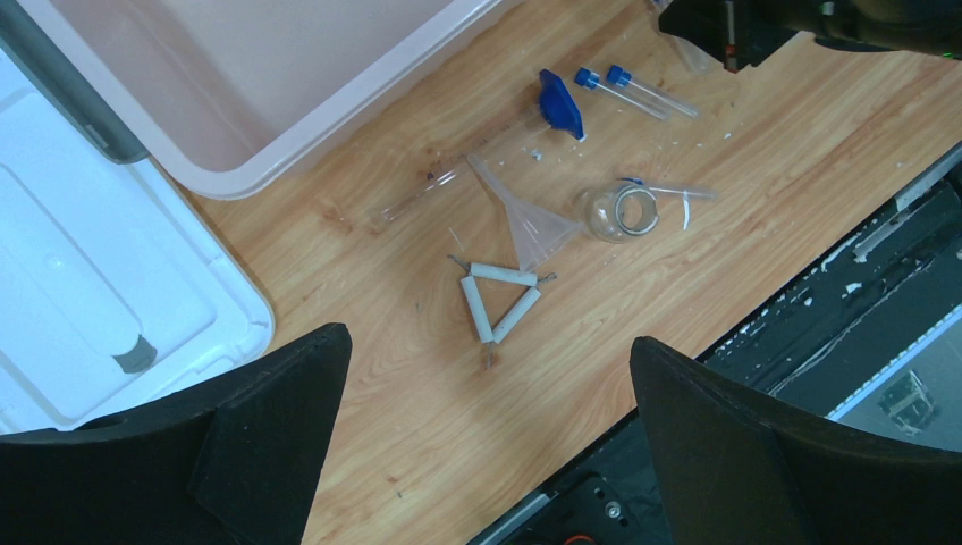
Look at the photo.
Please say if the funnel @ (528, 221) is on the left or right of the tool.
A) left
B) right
B)
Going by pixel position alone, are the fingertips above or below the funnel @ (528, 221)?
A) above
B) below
B)
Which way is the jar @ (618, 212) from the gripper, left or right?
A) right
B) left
A)
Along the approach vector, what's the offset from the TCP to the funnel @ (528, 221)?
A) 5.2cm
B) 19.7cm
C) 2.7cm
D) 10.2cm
B)
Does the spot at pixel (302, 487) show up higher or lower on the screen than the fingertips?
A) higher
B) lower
B)
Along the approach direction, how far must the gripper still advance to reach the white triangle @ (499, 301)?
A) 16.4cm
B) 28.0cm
A)
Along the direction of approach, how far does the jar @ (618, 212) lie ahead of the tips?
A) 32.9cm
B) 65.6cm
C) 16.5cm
C)
